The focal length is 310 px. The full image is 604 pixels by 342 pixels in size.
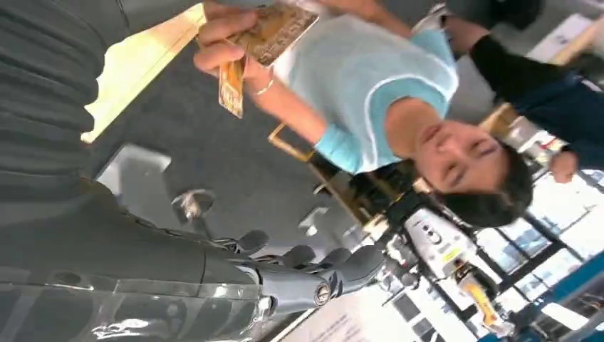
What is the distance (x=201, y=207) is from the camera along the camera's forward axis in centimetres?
220.6

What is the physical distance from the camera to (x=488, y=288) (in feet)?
5.419

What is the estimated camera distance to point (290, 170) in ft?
8.641

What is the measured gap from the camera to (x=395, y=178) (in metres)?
2.085

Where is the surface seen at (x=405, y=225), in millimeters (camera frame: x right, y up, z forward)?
(636, -320, 1894)

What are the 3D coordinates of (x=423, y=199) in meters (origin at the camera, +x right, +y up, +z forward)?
(0.761, -0.166, 1.935)

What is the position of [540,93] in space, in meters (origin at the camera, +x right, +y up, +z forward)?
(1.325, 0.445, 1.698)

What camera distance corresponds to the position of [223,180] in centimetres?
219.8

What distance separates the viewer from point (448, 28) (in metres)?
2.106

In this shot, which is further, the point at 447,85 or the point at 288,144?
the point at 288,144

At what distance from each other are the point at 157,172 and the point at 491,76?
81.04 inches

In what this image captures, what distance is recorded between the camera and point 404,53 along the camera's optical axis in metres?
0.714

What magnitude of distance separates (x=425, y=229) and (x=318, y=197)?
5.440 feet

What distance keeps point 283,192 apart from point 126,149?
1518 millimetres

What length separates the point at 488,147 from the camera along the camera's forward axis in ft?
1.779

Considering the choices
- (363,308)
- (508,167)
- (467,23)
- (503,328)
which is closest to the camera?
(508,167)

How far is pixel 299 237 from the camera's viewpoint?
3893mm

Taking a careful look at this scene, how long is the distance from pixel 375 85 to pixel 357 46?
12.1 cm

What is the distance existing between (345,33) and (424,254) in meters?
1.465

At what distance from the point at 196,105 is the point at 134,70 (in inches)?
44.72

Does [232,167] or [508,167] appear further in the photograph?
[232,167]

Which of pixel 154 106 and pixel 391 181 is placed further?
pixel 391 181

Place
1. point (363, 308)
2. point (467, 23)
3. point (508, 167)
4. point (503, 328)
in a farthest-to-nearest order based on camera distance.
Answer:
point (363, 308)
point (467, 23)
point (503, 328)
point (508, 167)
